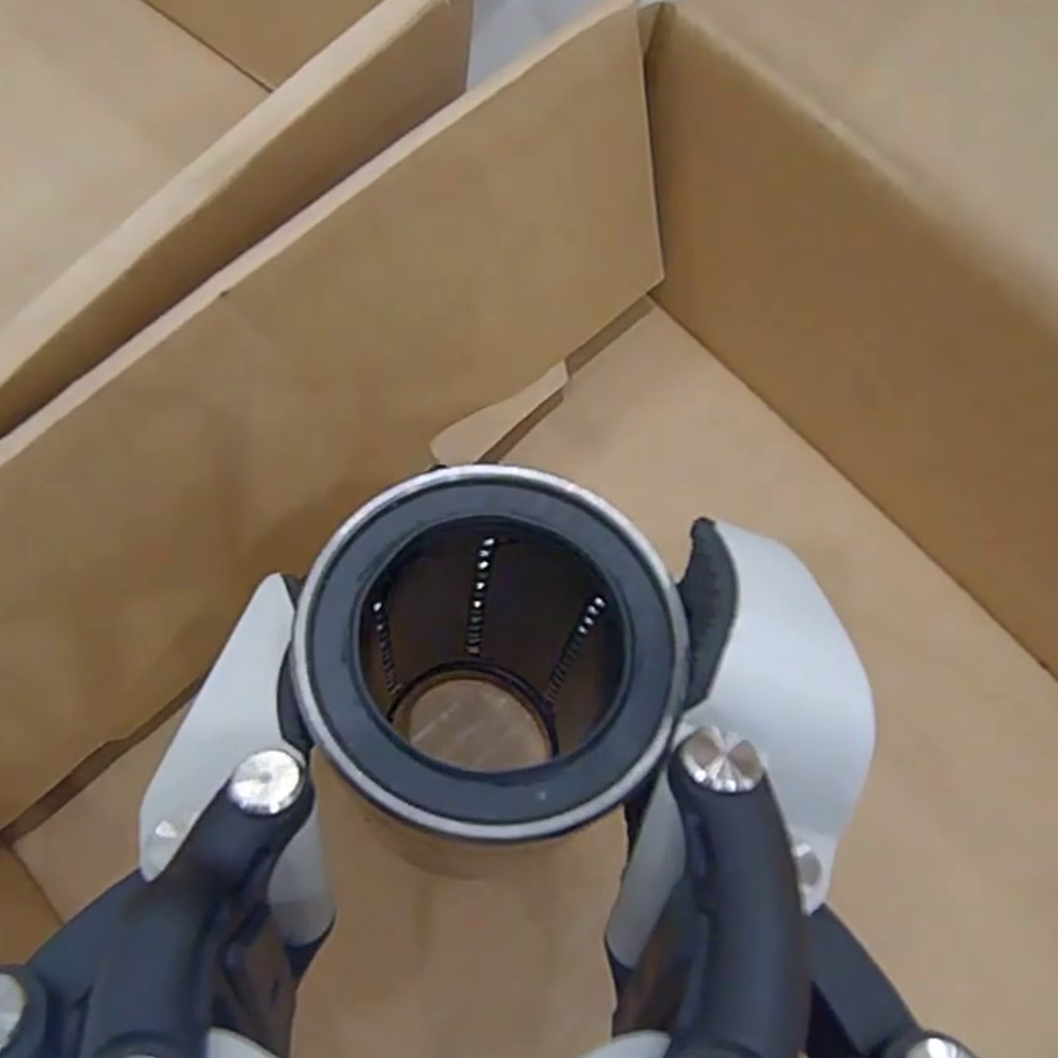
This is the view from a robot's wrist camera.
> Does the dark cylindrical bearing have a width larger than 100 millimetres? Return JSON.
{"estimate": false}
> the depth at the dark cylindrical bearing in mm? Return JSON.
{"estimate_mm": 118}
